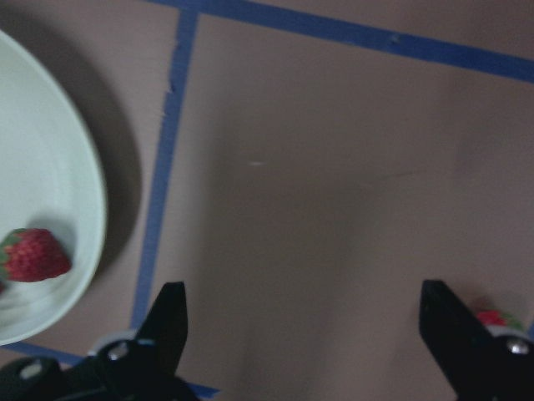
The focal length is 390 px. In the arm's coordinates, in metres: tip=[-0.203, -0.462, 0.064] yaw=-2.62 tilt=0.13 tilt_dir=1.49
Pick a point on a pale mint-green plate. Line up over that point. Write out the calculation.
Pale mint-green plate: pixel (52, 188)
Where the gripper would land: (304, 232)
Offset right in the picture ≈ -0.141 m
Offset up in the picture ≈ 0.027 m
Picture right, in the arm's axes = (cos(yaw), sin(yaw)) = (cos(-2.62), sin(-2.62)) = (-0.867, -0.498)
Picture up, in the arm's axes = (-sin(yaw), cos(yaw)) = (0.498, -0.867)
Move = offset right * picture right + offset up * picture up = -0.141 * (-0.867, -0.498) + 0.027 * (0.498, -0.867) = (0.136, 0.047) m
Target = tip + move = (-0.203, -0.462) + (0.136, 0.047) = (-0.067, -0.415) m
Distance to move = sqrt(0.136^2 + 0.047^2) = 0.144 m
Already lined up (within 0.02 m)? 0.144 >= 0.02, so no
